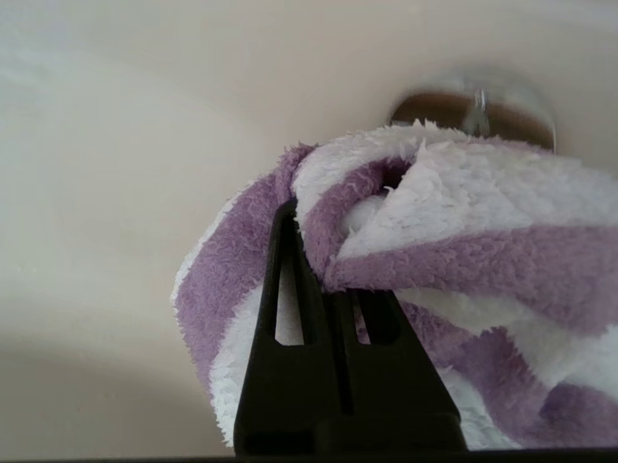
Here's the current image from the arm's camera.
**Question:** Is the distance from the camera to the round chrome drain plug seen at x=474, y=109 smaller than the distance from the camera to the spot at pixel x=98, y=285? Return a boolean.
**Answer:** True

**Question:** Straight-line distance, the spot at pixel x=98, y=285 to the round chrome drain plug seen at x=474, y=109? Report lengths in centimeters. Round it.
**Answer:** About 22 centimeters.

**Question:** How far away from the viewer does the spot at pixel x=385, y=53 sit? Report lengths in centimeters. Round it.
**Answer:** About 19 centimeters.

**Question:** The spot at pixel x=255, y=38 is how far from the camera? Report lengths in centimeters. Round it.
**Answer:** About 21 centimeters.

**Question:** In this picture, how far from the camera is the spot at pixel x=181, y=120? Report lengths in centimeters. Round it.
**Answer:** About 22 centimeters.

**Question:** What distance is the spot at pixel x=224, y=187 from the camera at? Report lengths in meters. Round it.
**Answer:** About 0.22 meters.

